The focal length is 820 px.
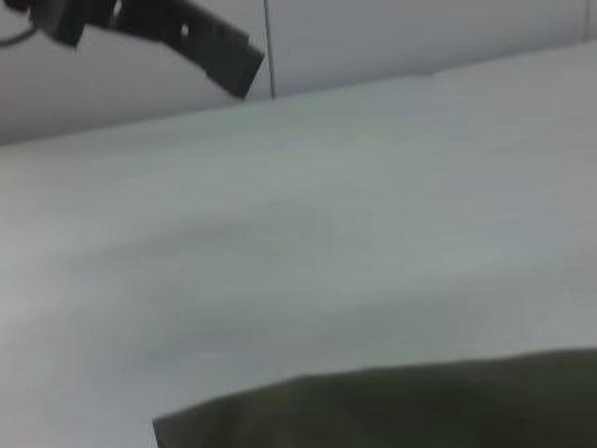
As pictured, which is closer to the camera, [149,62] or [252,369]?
[252,369]

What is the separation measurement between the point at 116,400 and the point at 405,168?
12.68 inches

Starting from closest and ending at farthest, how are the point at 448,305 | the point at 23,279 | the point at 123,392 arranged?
1. the point at 123,392
2. the point at 448,305
3. the point at 23,279

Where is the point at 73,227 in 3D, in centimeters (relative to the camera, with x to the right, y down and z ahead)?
(-15.0, 0.2, 54.9)

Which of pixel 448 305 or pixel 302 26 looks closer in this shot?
pixel 448 305

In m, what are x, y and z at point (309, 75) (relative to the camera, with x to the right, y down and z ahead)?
(0.011, -0.155, 0.876)

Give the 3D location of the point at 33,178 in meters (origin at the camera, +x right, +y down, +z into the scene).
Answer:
(-0.211, -0.036, 0.659)

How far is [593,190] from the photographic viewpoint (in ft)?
1.73

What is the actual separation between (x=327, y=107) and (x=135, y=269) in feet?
1.21

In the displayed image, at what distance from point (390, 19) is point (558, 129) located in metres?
0.29

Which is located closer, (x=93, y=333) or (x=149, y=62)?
(x=93, y=333)

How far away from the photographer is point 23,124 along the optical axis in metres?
0.79

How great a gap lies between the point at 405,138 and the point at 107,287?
0.31 metres

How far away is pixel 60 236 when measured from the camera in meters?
0.54

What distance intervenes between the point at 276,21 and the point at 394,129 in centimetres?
21.1

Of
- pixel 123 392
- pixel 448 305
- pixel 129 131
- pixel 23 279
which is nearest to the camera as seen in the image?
pixel 123 392

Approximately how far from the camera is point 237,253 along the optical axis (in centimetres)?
48.2

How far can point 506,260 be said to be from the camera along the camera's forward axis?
440mm

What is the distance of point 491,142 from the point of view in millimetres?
647

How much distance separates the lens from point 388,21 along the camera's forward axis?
0.89m

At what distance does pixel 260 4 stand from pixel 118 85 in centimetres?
16.2

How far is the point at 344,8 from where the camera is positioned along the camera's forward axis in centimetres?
86.8

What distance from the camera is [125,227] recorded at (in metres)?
0.54
